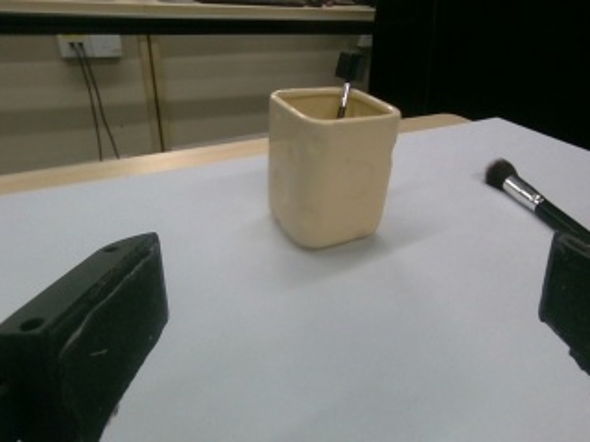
<question>Identify the direction, left or right, in which the silver ferrule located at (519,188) must move to be horizontally centred in the picture.
A: right
B: left</question>
<answer>B</answer>
<question>I'm curious, is the cup narrower than 20 cm?
A: Yes
B: No</question>
<answer>A</answer>
<question>Which direction, right or left, would a robot push the cup to get it to the silver ferrule?
A: right
B: left</question>
<answer>A</answer>
<question>To be at the cup, must the silver ferrule go farther from the camera or closer to it?
A: closer
B: farther</question>
<answer>A</answer>
